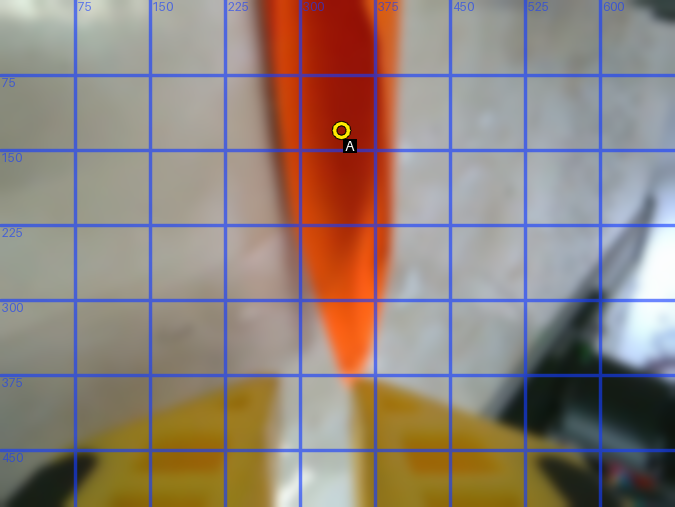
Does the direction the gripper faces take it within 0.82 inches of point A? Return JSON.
{"estimate": false}
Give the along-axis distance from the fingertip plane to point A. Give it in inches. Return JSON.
{"estimate_in": 0.6}
